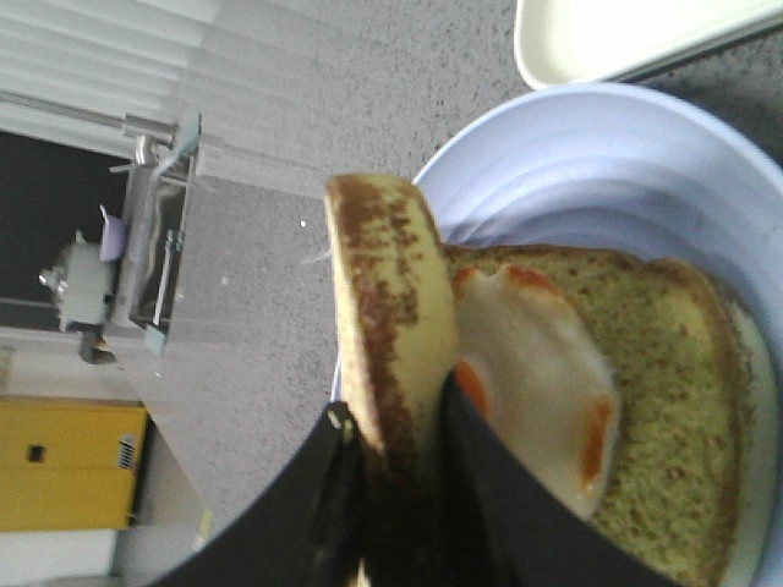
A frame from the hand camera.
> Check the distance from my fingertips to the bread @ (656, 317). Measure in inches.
2.8 inches.
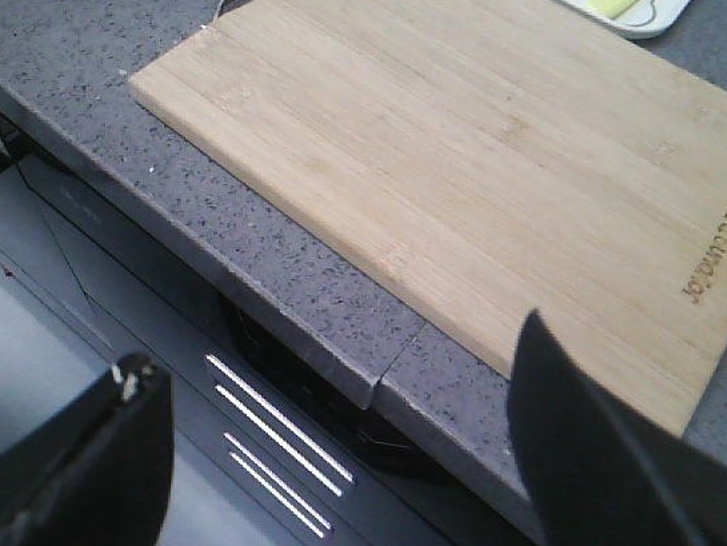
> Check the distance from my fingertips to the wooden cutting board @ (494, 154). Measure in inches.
10.6 inches.
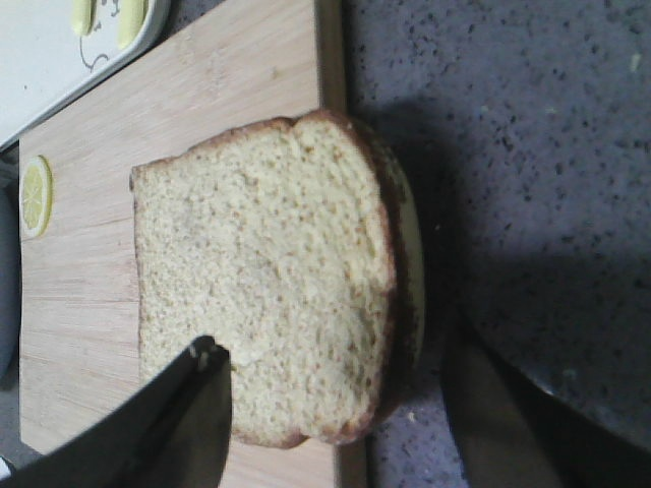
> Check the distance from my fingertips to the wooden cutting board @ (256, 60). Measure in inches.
5.5 inches.
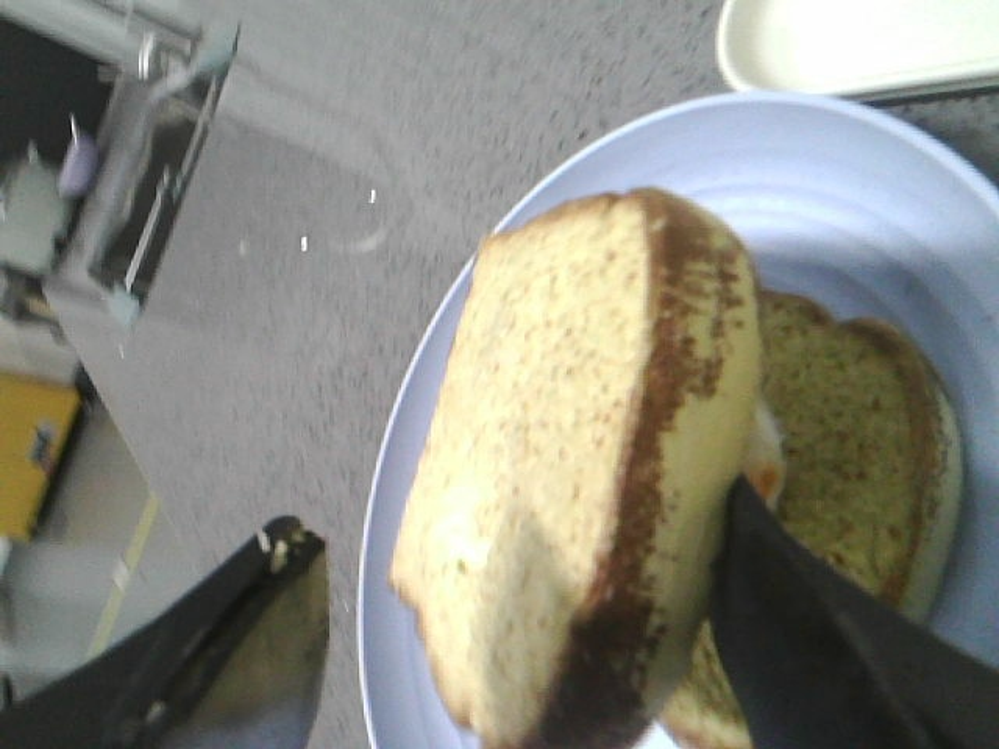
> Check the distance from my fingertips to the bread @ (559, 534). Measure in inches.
0.3 inches.
